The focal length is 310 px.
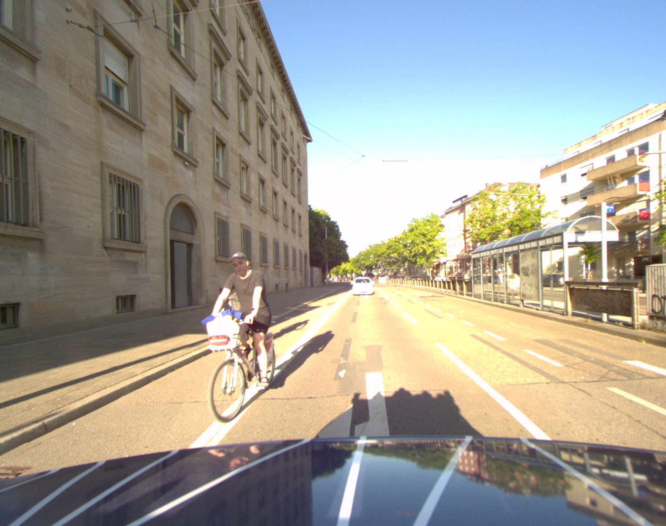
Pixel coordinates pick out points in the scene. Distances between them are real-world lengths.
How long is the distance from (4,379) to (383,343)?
678cm

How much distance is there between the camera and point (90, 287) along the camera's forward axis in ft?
30.1

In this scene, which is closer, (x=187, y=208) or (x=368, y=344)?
(x=368, y=344)

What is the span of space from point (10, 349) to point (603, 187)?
45.5m

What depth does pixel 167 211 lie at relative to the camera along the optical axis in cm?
1253

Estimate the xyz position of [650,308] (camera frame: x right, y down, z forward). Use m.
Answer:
(6.84, 0.98, 6.02)

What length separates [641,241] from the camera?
27.1 meters

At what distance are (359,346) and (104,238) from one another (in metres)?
7.91

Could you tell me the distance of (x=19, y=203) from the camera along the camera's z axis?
763 centimetres

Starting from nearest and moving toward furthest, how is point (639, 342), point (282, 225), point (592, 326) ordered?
point (639, 342)
point (592, 326)
point (282, 225)

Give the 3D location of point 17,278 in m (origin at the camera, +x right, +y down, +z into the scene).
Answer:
(-6.70, 0.36, 7.43)

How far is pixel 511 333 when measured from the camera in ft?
25.7

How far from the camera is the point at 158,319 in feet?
38.6

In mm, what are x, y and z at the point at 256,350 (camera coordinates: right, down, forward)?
(-941, 1107, 4019)

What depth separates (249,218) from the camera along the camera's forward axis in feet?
68.9

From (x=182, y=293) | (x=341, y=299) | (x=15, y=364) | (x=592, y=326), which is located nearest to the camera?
(x=15, y=364)

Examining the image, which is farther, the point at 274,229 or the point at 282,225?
the point at 282,225

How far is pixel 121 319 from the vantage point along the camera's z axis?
10118 mm

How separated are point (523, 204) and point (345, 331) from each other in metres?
37.9

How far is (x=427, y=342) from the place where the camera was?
290 inches

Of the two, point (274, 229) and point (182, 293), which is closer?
point (182, 293)

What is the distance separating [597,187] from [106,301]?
4421 centimetres

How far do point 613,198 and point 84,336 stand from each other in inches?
1648
